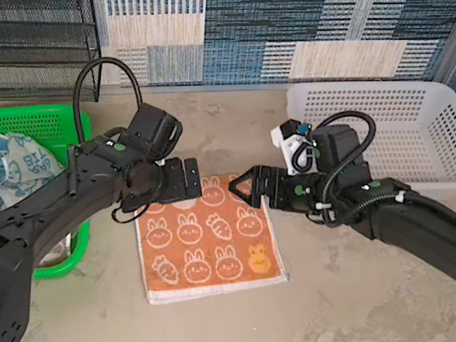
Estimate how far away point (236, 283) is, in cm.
92.4
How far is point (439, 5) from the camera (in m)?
1.101
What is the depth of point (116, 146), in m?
0.676
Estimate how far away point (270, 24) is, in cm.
114.0
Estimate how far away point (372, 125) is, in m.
0.755
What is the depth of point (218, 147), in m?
1.118
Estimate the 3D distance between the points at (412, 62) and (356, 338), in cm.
68.1
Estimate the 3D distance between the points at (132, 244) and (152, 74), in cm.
43.9
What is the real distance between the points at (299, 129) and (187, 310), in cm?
36.5
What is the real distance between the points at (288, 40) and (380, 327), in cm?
62.2
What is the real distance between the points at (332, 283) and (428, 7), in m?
0.623
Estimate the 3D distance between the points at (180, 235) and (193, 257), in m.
0.049
